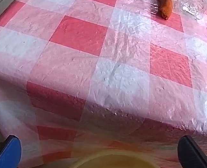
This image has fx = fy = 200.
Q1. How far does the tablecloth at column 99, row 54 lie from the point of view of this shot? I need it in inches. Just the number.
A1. 8.0

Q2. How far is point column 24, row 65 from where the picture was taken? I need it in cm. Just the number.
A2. 17.2

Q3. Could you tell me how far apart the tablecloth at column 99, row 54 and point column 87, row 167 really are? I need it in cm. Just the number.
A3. 26.3

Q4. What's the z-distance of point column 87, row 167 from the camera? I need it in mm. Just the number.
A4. 372

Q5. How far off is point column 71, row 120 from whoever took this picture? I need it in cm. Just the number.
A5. 20.6

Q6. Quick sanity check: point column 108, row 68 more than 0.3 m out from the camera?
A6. Nope

